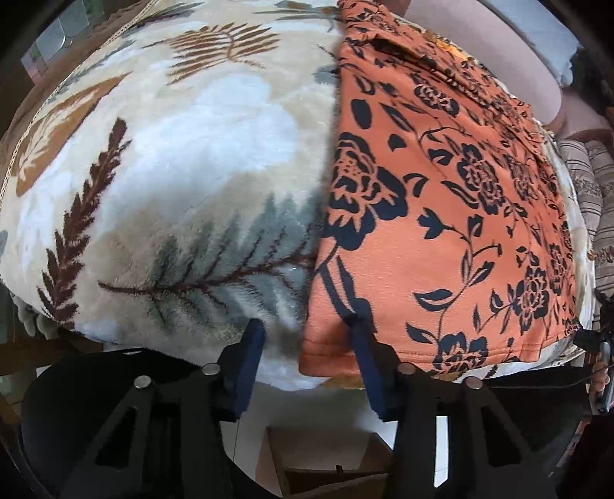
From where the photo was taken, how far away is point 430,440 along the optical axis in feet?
0.14

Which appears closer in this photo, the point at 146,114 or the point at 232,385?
the point at 232,385

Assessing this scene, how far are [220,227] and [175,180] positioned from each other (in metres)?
0.05

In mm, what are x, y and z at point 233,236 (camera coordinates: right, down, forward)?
(-47, -18, 147)

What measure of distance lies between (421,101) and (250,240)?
259mm

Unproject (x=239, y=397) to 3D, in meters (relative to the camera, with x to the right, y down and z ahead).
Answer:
(-0.024, 0.047, 0.072)

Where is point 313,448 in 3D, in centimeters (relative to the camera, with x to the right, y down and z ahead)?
(2.7, 63.0, 62.3)

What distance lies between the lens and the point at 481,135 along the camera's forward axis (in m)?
0.22

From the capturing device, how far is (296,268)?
0.498 ft

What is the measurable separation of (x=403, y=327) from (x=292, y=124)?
173mm

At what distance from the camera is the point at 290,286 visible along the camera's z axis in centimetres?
15.1

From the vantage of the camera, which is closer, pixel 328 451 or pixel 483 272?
pixel 483 272

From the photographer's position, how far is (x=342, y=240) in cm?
14.7

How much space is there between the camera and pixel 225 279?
14.5 cm

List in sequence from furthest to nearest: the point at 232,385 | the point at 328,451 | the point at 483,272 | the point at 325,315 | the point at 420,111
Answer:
the point at 328,451 > the point at 420,111 > the point at 483,272 > the point at 325,315 > the point at 232,385

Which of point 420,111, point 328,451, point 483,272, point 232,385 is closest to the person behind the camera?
point 232,385

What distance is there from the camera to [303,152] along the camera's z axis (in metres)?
0.16

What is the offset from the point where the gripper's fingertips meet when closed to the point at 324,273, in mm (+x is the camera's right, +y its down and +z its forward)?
(12, -29, 14)

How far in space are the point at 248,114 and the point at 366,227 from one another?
129 mm

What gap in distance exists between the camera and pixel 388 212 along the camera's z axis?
15.5 centimetres

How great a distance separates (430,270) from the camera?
0.506 feet

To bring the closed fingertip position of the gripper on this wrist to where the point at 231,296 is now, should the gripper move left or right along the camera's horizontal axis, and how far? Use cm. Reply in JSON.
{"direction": "left", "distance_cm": 4.7}

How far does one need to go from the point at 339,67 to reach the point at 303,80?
0.189ft

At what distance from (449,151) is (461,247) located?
111 mm

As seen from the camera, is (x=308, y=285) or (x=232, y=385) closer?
(x=232, y=385)

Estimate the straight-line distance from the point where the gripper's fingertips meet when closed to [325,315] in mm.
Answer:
17

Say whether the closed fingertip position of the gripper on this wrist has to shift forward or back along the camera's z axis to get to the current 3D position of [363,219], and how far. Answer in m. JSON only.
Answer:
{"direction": "forward", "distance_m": 0.021}
